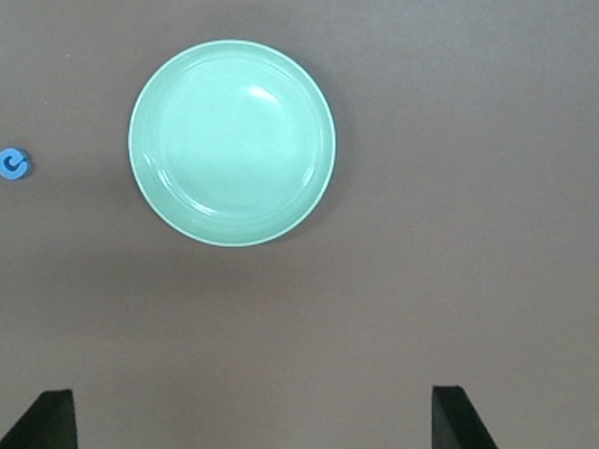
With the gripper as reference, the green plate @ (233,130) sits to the left.
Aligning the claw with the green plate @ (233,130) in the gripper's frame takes 1.8 in to the left and 2.2 in up.
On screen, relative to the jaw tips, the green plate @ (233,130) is higher.
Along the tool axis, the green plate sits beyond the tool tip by 17.4 in.
